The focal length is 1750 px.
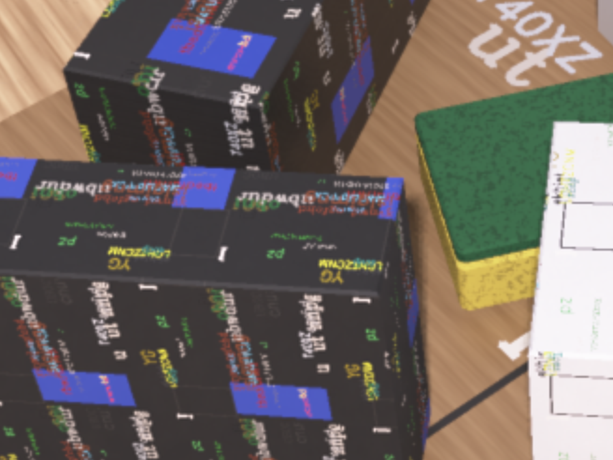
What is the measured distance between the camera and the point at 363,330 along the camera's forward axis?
410mm

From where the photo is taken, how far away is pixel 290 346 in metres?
0.420

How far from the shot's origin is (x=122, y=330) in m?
0.427

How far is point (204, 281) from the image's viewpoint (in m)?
0.408

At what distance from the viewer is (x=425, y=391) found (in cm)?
48.0

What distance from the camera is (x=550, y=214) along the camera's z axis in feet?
1.403

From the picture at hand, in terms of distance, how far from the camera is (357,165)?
0.564m

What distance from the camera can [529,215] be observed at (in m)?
0.502
